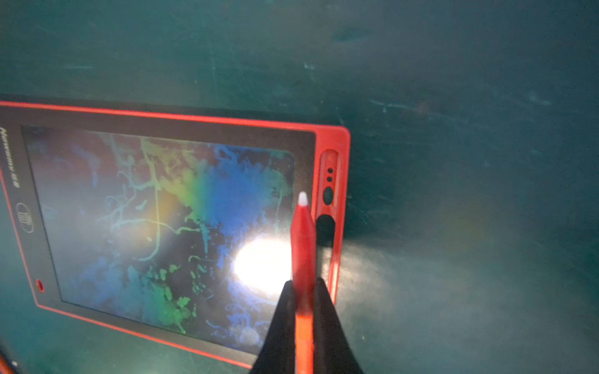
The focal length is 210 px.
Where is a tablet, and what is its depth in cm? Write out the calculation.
Location: (152, 201)
Endpoints: (157, 341), (175, 114)
Apparent size = sqrt((175 - 157)^2 + (341 - 114)^2) = 228 px
Actual size: about 14.5 cm
Depth = focal length * actual size / apparent size = 210 * 14.5 / 228 = 13.4 cm
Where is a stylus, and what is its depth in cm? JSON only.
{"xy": [302, 225], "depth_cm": 8.0}
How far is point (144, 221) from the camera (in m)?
0.13
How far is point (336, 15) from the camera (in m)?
0.09
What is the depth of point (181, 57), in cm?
10.3
